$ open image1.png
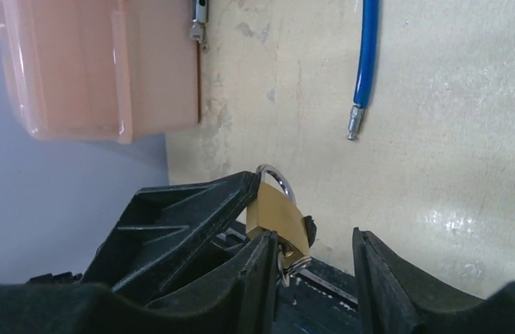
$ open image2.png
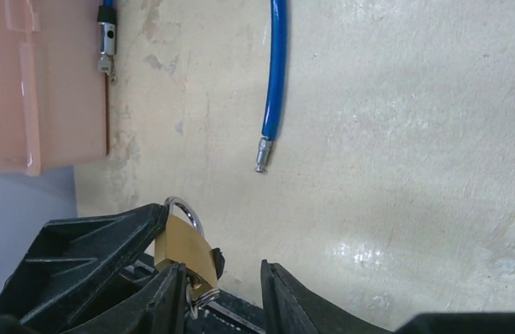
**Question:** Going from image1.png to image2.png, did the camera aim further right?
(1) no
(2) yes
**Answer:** 2

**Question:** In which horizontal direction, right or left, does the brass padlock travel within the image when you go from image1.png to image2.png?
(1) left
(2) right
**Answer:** 1

